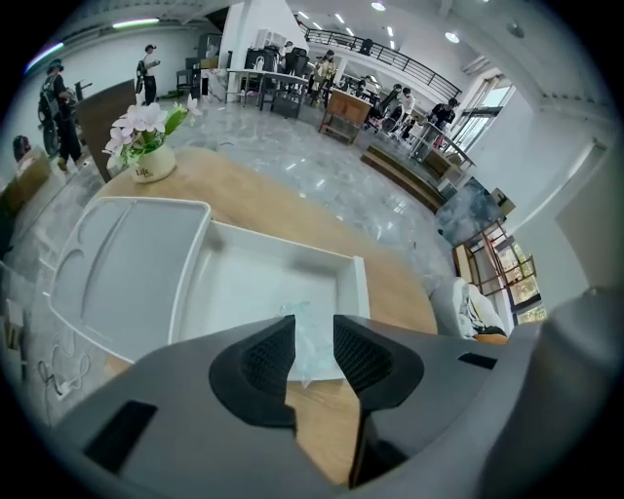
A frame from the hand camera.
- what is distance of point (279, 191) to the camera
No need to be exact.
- 0.3m
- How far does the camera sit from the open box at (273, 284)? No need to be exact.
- 0.2m
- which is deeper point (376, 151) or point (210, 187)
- point (376, 151)
